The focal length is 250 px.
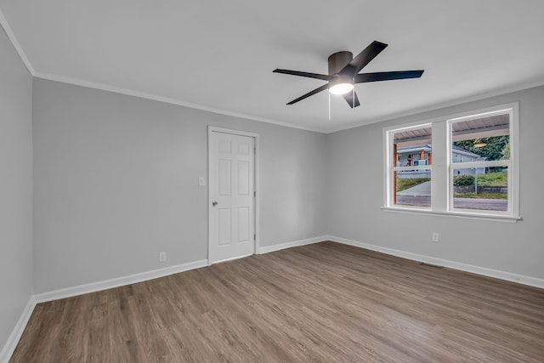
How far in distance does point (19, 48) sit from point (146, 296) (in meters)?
2.67

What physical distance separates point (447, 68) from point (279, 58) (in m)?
1.79

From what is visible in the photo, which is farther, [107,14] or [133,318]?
[133,318]

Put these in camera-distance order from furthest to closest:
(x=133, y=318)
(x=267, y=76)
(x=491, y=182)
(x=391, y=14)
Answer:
(x=491, y=182), (x=267, y=76), (x=133, y=318), (x=391, y=14)

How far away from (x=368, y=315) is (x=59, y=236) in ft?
11.1

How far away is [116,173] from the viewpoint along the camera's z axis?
10.1ft

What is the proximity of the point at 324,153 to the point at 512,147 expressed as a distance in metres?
3.05

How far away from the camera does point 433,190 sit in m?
3.94

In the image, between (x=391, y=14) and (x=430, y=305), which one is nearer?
(x=391, y=14)

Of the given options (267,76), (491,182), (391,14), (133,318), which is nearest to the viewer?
(391,14)

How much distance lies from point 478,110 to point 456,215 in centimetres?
152

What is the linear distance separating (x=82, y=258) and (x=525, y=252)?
538 cm

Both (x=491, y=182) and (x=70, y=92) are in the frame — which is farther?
(x=491, y=182)

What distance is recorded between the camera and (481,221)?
3.44 metres

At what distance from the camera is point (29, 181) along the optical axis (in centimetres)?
248

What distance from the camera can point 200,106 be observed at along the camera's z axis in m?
3.77

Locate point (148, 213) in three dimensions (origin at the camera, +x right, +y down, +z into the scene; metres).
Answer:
(-1.67, 0.44, 3.31)

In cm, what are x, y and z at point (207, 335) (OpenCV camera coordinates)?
(-54, 130, 208)

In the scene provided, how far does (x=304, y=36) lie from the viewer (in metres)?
2.02

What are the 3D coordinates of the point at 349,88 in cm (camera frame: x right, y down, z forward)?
(74, -88, 233)

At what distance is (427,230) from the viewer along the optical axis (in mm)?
3959

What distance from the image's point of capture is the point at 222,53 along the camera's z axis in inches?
90.8

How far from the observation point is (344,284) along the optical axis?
312 centimetres
